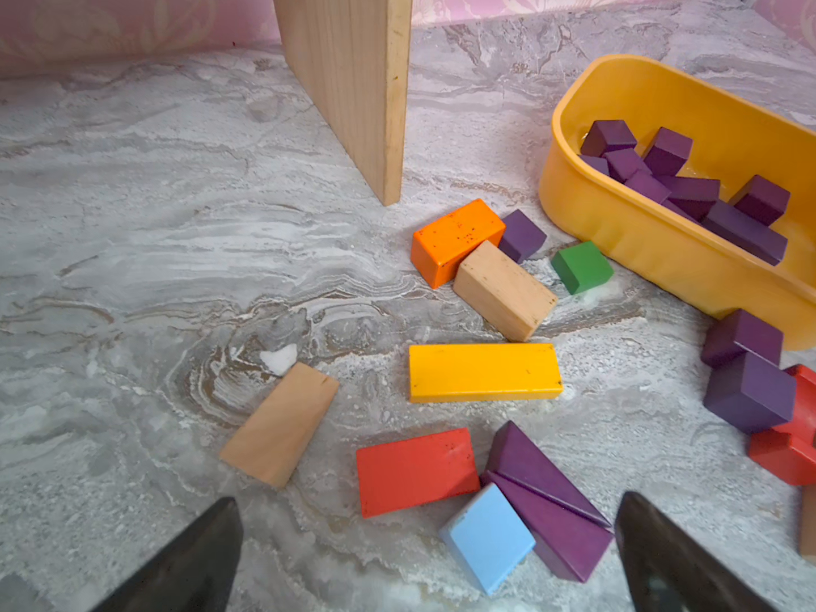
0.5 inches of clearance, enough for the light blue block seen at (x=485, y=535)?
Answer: No.
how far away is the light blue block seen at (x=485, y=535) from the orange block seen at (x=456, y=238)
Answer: 6.2 inches.
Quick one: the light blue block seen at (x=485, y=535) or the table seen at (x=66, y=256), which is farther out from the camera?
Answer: The table.
